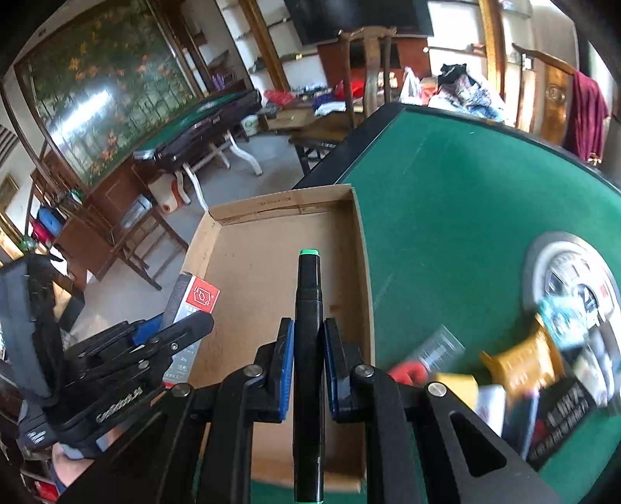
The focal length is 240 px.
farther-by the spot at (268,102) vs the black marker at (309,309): 207 cm
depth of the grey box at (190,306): 16 cm
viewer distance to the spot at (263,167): 203 cm
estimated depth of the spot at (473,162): 31 cm
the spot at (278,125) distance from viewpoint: 228 cm
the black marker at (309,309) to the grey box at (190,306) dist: 10 cm
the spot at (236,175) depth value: 208 cm
